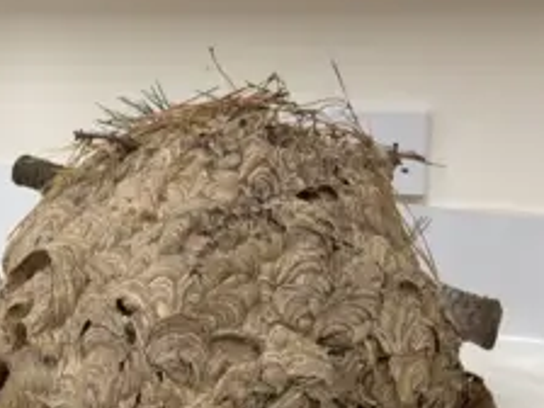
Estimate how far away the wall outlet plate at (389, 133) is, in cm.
97.3
